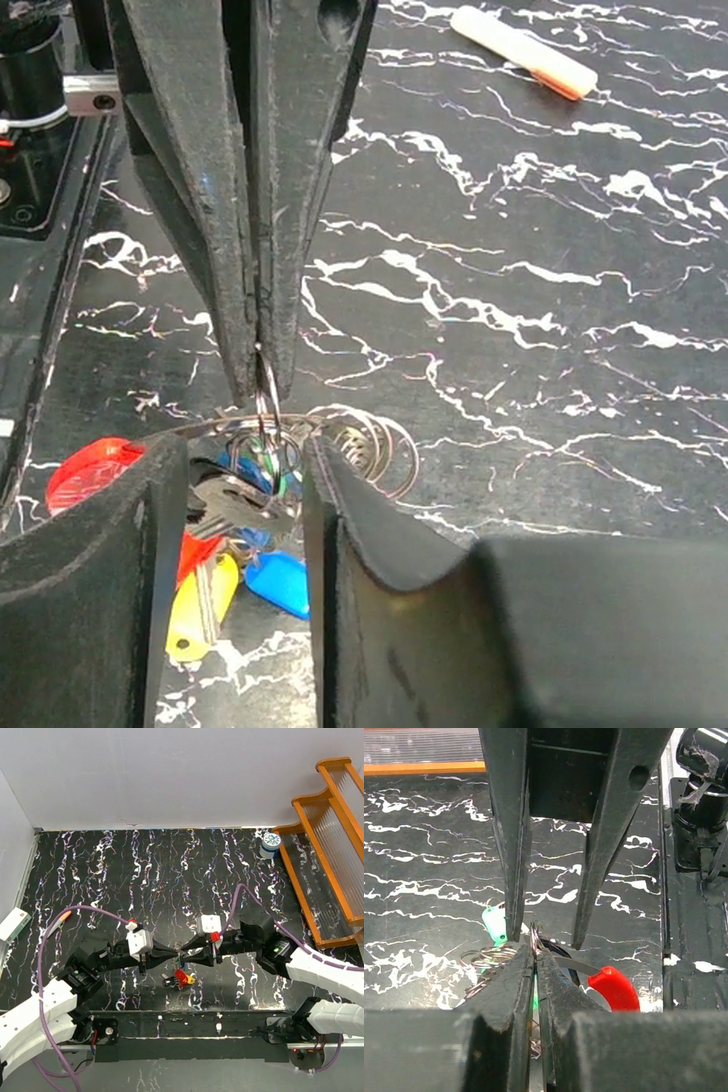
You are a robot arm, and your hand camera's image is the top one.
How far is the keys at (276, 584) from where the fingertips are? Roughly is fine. 0.16 m.
